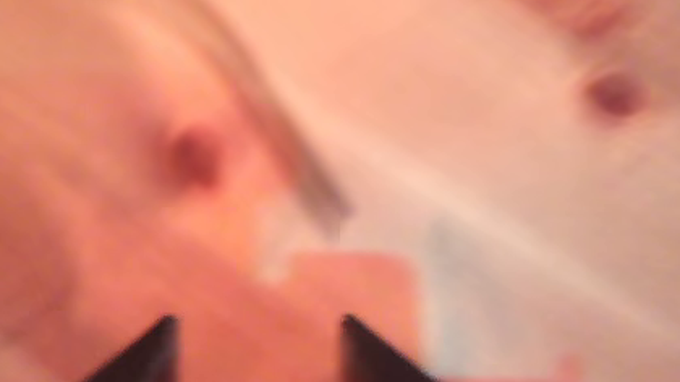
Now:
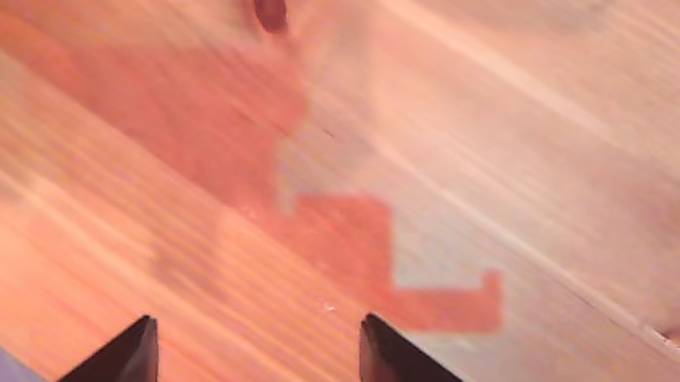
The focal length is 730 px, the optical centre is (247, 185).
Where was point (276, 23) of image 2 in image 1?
[207, 174]
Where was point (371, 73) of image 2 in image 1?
[342, 248]
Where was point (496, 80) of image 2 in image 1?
[514, 257]
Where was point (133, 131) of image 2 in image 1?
[8, 332]
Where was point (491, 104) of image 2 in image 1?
[509, 291]
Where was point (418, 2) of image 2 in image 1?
[403, 150]
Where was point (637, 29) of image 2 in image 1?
out of view
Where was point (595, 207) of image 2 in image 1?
out of view
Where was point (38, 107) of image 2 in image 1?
out of view
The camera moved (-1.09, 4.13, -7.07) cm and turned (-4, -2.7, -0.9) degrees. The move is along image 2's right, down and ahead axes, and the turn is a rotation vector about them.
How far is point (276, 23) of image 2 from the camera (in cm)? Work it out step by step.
Same point in image 1: (207, 174)
Lens distortion: small
Corrected for the turn = (207, 174) rotated by (4, 2.7, 0.9) degrees = (242, 123)
Parallax in y = 123 - 23 = 100 px
Pixels from centre = 123 - 185 = -62 px
Depth = (focal length * move down - pixels from centre * move ahead) / parallax = (730 * 4.13 - (-62) * (-7.07)) / 100 = (3014.9 - 438.34) / 100 = 2576.56 / 100 = 25.8 cm
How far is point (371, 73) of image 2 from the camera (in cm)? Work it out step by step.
Same point in image 1: (342, 248)
Lens distortion: small
Corrected for the turn = (342, 248) rotated by (4, 2.7, 0.9) degrees = (376, 199)
Parallax in y = 199 - 73 = 126 px
Pixels from centre = 199 - 185 = 14 px
Depth = (focal length * move down - pixels from centre * move ahead) / parallax = (730 * 4.13 - 14 * (-7.07)) / 126 = (3014.9 - (-98.98)) / 126 = 3113.88 / 126 = 24.7 cm
